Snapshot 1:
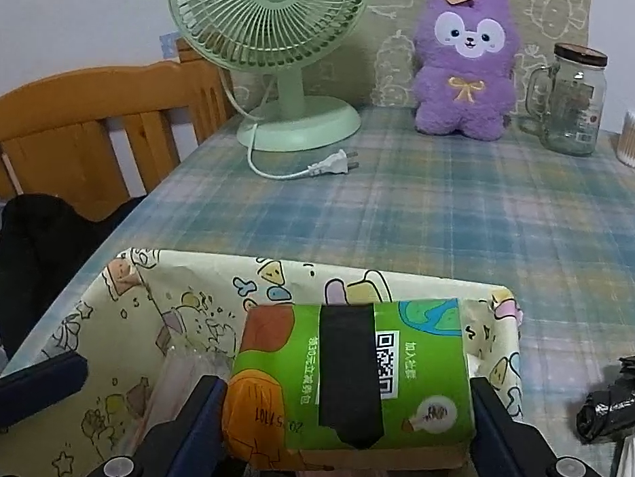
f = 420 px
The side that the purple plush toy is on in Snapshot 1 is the right.
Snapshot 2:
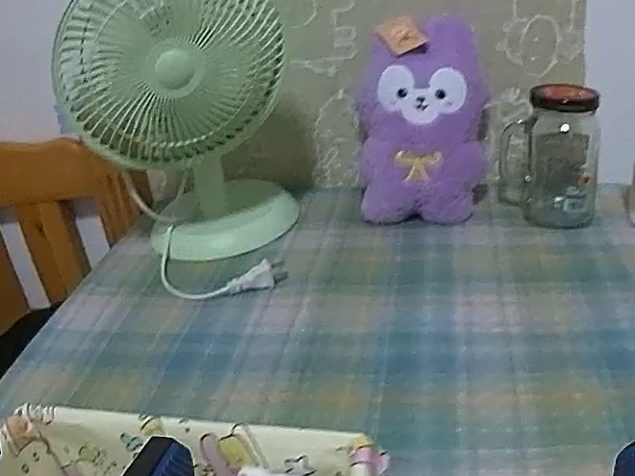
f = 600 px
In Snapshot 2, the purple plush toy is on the right.
